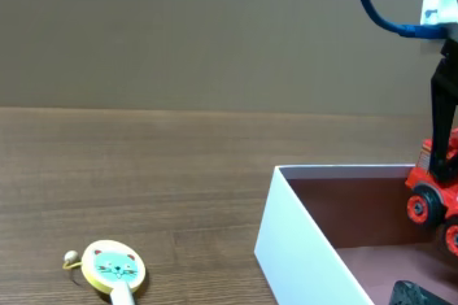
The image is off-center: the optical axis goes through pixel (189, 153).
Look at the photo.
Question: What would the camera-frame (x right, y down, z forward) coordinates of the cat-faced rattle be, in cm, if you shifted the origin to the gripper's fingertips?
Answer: (-5.5, 5.3, 21.7)

